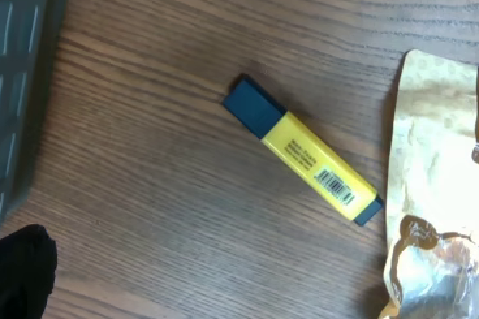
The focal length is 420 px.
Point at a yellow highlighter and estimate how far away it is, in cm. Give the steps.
Location: (270, 121)
Endpoints: (234, 88), (372, 215)
Apparent span = sqrt((372 - 234)**2 + (215 - 88)**2) = 188 px
Physical span ~ 11.3 cm
Depth = focal length * physical span / apparent span = 420 * 11.3 / 188 = 25.2 cm
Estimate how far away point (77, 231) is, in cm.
29.1
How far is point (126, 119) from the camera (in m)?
0.28
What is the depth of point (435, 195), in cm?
23.9
